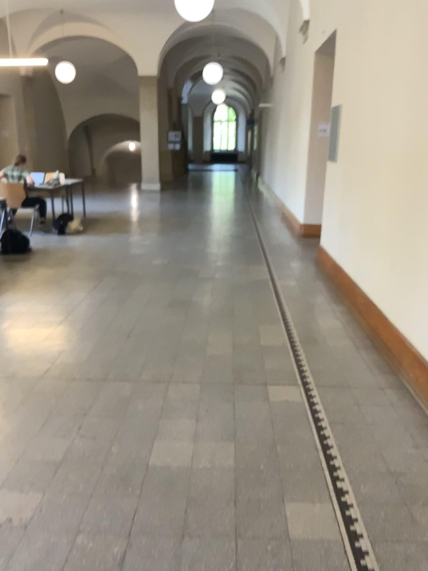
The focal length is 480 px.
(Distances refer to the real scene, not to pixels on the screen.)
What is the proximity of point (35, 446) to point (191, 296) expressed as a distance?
250 cm

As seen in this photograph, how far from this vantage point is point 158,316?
13.5ft

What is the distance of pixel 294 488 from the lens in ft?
6.77

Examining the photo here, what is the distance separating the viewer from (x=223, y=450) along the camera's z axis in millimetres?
2322

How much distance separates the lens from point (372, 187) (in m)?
3.97

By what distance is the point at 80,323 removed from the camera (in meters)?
3.91

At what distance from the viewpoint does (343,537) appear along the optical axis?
5.90 feet

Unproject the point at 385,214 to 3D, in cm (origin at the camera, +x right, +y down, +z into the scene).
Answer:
(129, -49, 359)

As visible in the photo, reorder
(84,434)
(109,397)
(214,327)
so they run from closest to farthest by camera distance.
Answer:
(84,434), (109,397), (214,327)

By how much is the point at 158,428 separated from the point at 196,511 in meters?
0.62

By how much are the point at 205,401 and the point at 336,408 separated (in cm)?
75

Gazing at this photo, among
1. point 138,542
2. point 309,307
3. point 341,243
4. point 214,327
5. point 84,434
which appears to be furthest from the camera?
point 341,243

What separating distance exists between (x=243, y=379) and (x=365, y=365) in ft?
2.81

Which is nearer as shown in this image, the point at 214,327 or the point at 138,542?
the point at 138,542

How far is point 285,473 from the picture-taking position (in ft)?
7.10

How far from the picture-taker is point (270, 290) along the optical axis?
16.0 feet

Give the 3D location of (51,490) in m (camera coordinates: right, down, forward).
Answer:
(-0.69, 0.89, 2.03)

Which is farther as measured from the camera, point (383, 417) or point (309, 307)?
point (309, 307)

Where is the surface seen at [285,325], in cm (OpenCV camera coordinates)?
(59, 38, 394)

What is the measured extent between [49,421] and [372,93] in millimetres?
3564

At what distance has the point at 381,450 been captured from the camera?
2.33 m

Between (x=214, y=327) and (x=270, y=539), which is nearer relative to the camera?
(x=270, y=539)

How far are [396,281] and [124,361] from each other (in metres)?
1.95
